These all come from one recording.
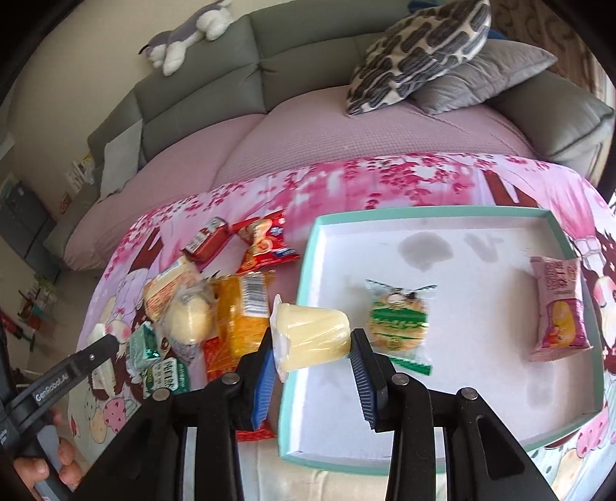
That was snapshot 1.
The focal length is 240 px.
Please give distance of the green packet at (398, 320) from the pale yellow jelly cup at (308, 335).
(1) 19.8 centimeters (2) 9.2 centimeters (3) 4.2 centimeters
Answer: 2
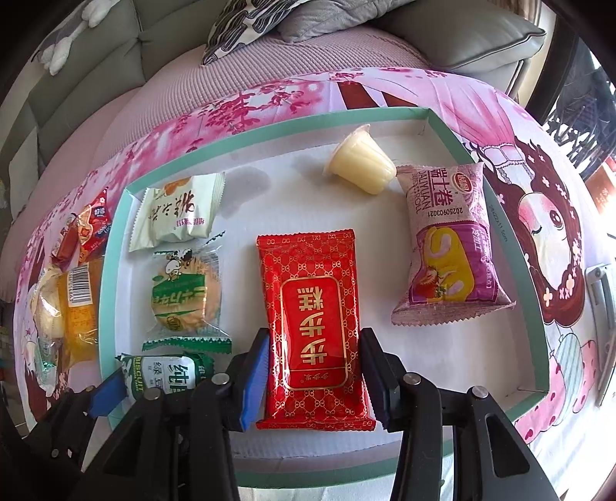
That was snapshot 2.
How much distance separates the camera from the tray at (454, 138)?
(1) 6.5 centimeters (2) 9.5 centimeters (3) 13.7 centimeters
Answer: 3
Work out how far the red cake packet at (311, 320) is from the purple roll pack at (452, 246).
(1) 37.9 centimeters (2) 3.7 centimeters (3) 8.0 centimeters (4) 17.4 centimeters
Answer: 3
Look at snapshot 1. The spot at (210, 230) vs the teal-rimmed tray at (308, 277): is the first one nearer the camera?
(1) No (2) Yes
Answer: 1
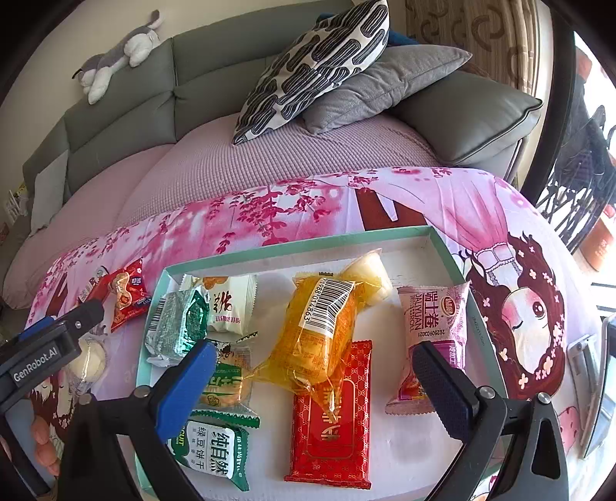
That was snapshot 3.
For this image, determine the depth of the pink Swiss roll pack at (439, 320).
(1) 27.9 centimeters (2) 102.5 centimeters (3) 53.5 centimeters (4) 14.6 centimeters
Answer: 4
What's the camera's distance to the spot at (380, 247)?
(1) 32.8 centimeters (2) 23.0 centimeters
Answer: 2
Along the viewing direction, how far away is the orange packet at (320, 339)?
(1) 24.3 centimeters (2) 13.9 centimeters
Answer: 2
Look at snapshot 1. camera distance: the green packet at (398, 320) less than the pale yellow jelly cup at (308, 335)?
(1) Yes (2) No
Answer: 2
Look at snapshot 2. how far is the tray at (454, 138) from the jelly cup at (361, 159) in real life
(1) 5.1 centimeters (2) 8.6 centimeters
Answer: 2
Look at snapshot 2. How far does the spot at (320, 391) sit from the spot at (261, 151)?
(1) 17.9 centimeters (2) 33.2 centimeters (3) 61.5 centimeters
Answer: 1
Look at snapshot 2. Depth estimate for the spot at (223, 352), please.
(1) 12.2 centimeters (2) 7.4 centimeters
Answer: 1
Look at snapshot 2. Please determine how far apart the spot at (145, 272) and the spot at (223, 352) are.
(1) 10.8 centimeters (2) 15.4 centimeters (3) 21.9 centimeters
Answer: 1
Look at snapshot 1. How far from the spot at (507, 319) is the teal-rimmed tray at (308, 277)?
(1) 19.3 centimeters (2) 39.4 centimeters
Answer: 1
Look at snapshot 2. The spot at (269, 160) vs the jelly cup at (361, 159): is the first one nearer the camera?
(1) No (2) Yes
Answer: 1
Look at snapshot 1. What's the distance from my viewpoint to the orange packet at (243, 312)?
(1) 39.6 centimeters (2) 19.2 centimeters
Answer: 2
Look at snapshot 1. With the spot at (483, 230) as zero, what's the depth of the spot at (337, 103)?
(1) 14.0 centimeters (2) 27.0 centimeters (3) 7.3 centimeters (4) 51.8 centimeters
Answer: 2
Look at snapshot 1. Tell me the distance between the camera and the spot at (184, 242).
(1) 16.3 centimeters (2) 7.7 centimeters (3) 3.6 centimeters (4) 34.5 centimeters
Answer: 4
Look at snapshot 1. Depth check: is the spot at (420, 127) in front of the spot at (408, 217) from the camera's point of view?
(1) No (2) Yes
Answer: 1
